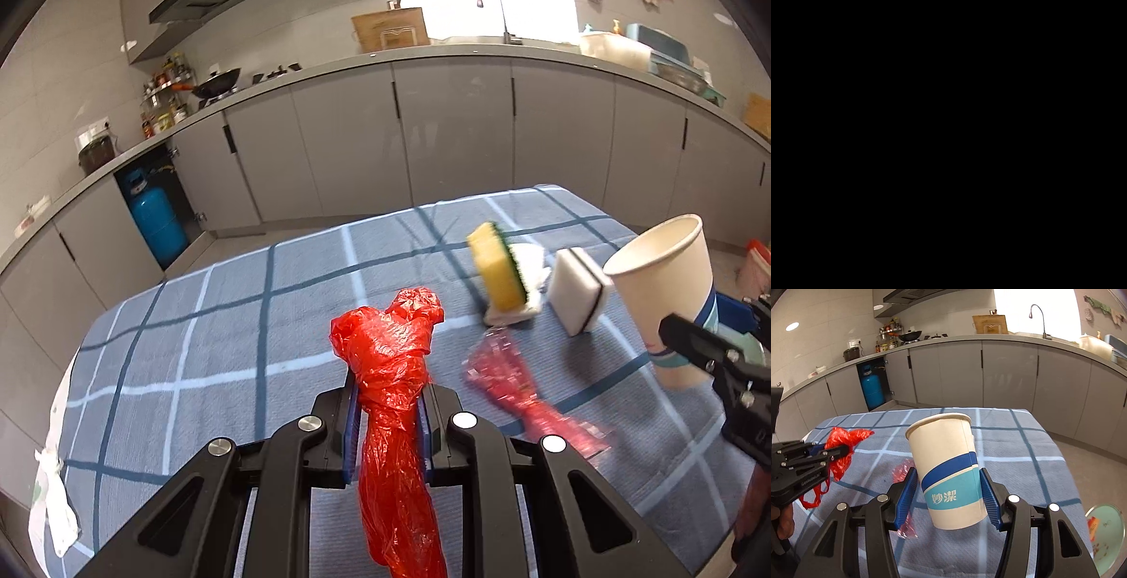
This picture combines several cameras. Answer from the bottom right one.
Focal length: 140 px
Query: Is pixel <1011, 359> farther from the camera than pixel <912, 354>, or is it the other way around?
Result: Pixel <912, 354>.
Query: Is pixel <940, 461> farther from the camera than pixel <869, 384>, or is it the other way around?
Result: Pixel <869, 384>.
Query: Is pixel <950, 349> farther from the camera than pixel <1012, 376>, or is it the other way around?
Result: Pixel <950, 349>.
